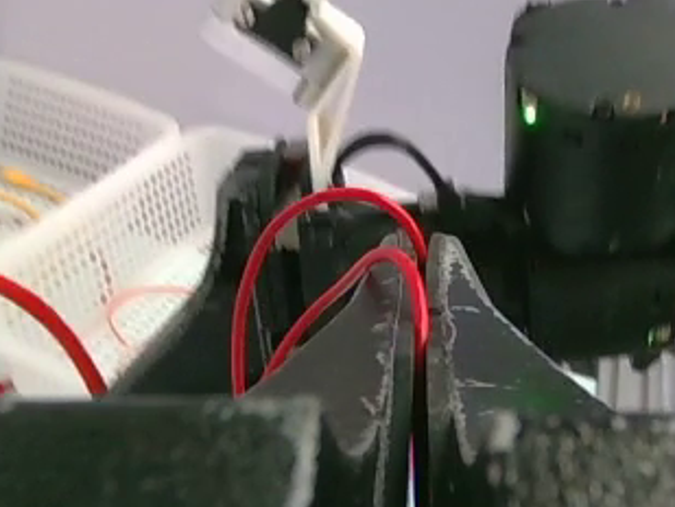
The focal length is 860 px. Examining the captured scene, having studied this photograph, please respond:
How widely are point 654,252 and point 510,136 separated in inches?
2.31

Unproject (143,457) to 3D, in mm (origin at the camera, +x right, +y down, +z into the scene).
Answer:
(-7, 8, 35)

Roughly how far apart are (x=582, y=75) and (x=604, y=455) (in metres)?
0.19

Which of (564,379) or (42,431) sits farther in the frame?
(564,379)

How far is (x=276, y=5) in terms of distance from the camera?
0.785 feet

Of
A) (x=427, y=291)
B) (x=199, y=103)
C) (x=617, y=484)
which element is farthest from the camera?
(x=199, y=103)

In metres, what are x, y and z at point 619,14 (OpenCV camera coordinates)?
(0.076, -0.064, 0.218)

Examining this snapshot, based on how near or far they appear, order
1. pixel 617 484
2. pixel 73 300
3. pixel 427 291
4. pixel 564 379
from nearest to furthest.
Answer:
pixel 617 484 → pixel 564 379 → pixel 427 291 → pixel 73 300

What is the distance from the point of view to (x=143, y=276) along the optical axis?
824 millimetres

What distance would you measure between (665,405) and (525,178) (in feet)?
2.07

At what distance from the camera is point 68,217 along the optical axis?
718 millimetres

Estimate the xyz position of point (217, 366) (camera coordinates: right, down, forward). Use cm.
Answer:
(-3.6, 3.4, 27.5)

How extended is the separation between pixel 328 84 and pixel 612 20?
0.08 metres

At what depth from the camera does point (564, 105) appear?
200 millimetres

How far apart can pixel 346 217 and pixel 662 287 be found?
0.10m

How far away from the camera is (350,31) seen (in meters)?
0.25

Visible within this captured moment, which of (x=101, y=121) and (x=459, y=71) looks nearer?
(x=459, y=71)

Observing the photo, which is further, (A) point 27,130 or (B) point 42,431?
(A) point 27,130

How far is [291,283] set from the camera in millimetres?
257

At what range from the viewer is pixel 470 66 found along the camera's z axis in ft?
2.45

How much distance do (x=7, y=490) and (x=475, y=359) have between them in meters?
0.06

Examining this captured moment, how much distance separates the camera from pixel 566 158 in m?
0.21

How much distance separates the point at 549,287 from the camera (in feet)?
0.82
